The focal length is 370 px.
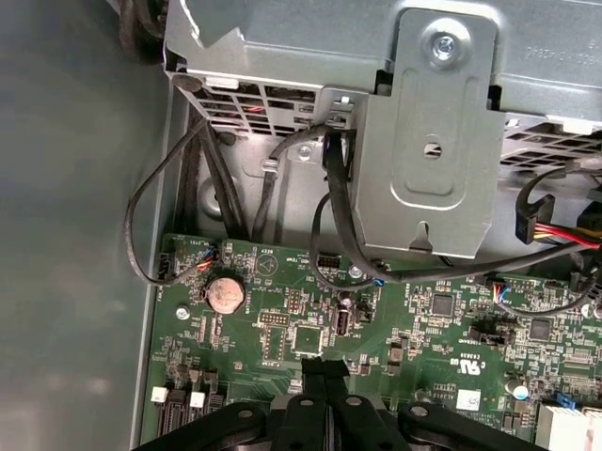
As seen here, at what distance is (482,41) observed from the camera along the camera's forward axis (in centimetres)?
12.8

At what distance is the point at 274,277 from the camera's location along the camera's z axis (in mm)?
211

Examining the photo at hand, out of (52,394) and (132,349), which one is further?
(132,349)

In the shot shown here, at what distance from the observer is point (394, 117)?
128 millimetres

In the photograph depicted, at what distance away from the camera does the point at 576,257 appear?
0.211 metres

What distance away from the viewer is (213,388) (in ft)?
0.682

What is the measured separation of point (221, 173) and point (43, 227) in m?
0.113

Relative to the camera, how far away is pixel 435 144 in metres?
0.128

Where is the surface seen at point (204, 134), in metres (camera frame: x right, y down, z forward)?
(-0.055, -0.054, 0.211)

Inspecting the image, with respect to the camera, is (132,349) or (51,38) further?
(132,349)

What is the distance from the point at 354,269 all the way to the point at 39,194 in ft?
0.495

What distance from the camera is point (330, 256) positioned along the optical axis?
20.9 cm

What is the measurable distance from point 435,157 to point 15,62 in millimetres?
126

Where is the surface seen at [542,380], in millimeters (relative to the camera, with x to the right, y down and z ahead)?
(139, 87, 213)

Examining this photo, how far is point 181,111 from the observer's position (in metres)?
0.211

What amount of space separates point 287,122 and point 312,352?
0.418 feet

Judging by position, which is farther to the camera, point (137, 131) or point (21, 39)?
point (137, 131)

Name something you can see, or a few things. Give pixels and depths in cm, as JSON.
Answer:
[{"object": "drive bracket", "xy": [434, 160], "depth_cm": 12.8}]
